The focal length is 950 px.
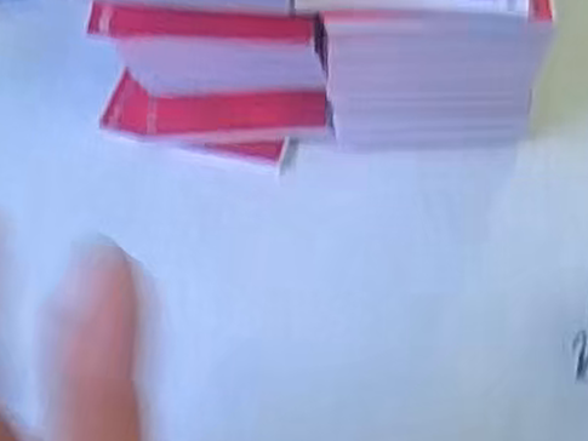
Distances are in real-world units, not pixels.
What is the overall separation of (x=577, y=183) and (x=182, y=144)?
16.8 centimetres

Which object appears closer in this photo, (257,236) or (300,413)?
(300,413)

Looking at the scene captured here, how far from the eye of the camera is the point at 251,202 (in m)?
0.395

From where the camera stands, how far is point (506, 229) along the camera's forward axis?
38.3cm

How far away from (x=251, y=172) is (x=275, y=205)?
0.060 feet

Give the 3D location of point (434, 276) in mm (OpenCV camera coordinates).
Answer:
(55, 22, 372)

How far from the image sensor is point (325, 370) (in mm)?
357

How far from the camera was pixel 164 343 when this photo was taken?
35.7cm

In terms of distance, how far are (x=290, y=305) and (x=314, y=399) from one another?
0.039 metres

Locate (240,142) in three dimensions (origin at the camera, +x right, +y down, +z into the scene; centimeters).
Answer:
(-2.2, -3.3, 40.3)

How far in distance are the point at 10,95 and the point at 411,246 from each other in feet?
0.621

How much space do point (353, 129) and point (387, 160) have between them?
0.083 ft

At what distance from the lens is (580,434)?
33.4 centimetres

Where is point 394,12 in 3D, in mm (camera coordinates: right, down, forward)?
(35, -72, 323)

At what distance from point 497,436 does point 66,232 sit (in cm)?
18.5

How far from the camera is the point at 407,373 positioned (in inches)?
13.90

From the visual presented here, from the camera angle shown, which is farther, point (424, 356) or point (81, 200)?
point (81, 200)

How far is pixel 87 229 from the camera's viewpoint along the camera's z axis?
0.388 m

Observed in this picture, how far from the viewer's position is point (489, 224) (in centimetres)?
38.5

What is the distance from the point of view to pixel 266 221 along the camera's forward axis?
39.1 cm
